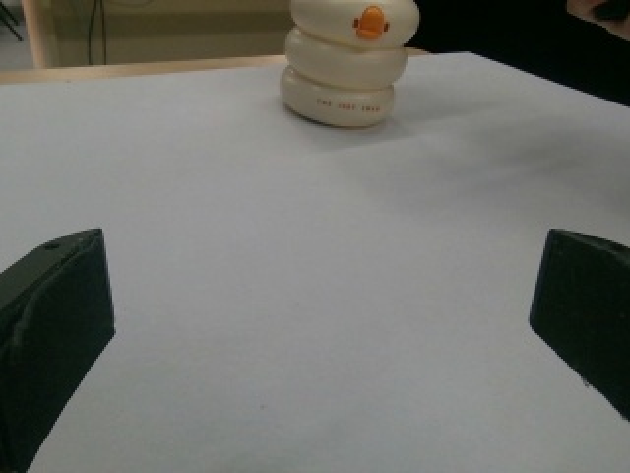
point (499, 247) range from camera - 26.2 cm
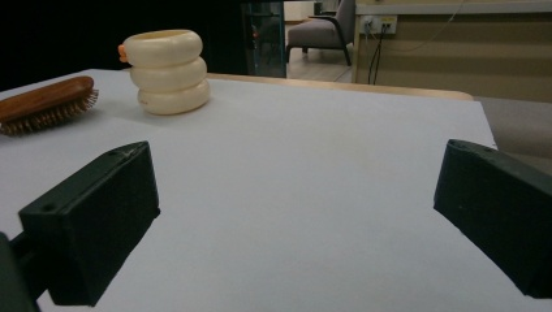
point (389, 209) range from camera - 20.5 cm
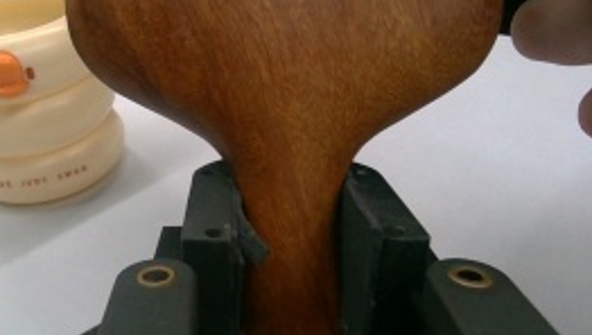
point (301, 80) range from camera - 7.8 cm
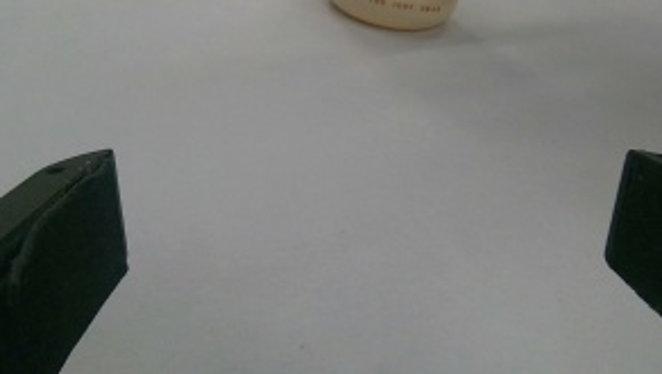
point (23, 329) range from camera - 6.3 cm
